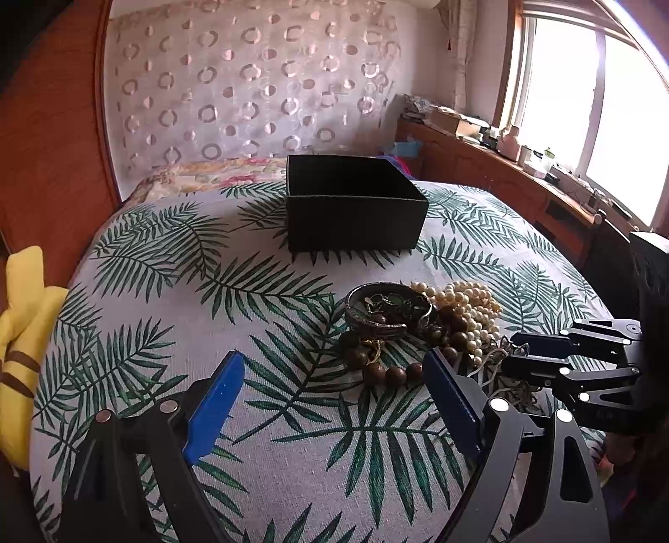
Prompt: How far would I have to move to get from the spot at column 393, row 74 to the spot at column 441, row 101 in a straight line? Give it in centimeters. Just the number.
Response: 47.4

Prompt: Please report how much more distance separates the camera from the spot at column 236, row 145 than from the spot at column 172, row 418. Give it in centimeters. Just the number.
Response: 163.5

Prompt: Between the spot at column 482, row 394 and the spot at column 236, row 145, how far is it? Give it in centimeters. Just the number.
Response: 213.7

